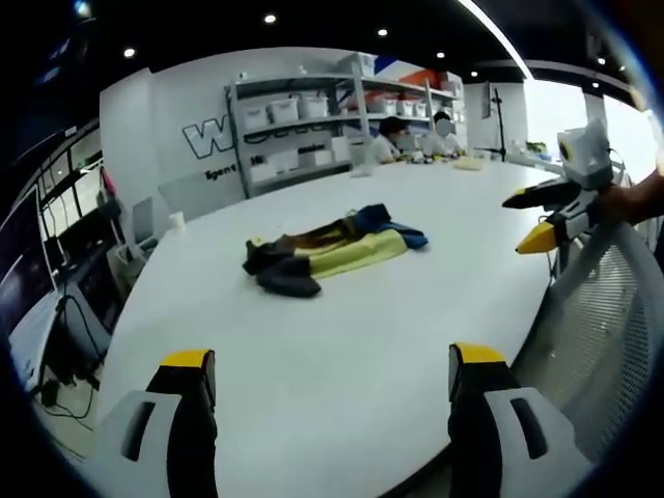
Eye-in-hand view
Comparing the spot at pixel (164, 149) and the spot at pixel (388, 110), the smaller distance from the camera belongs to the spot at pixel (164, 149).
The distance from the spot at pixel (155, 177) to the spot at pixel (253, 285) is 2.5 m.
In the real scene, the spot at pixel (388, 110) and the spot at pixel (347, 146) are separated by 0.9 m, point to point.
